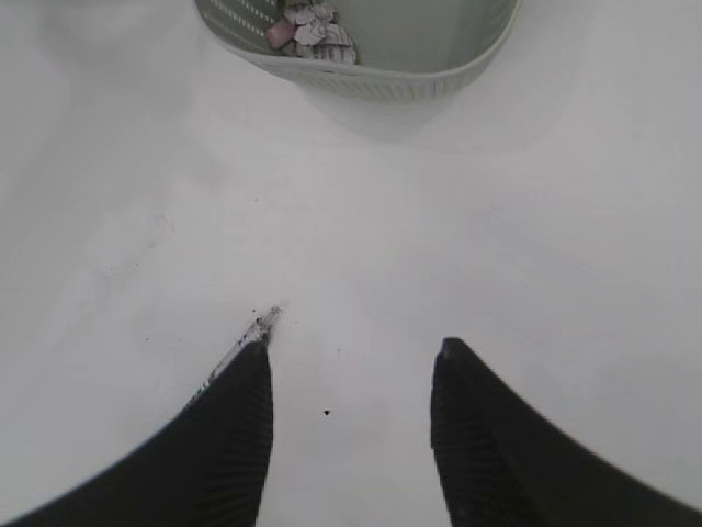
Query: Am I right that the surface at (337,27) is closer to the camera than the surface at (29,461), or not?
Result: yes
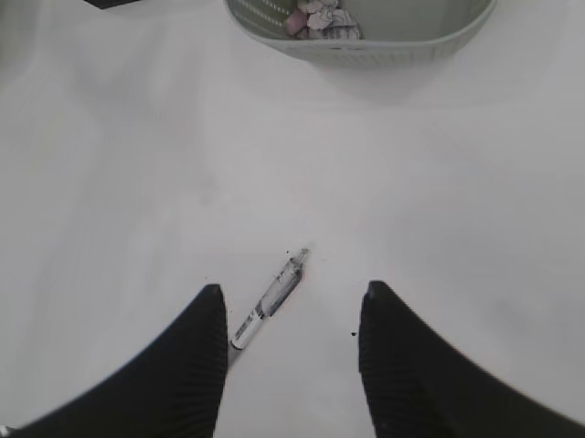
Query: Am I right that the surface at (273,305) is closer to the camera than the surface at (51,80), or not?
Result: yes
